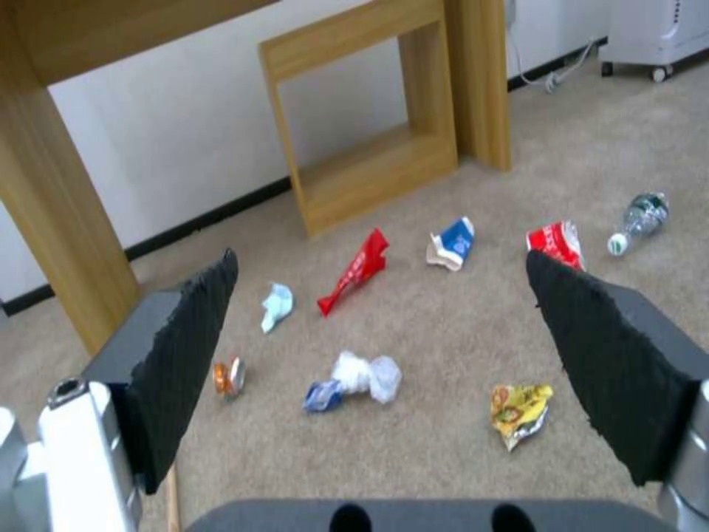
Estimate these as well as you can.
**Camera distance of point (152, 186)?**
1.48m

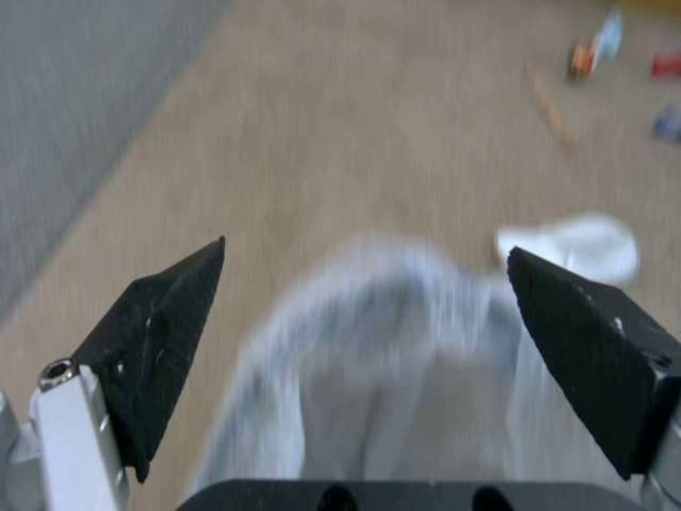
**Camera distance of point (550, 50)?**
0.94m

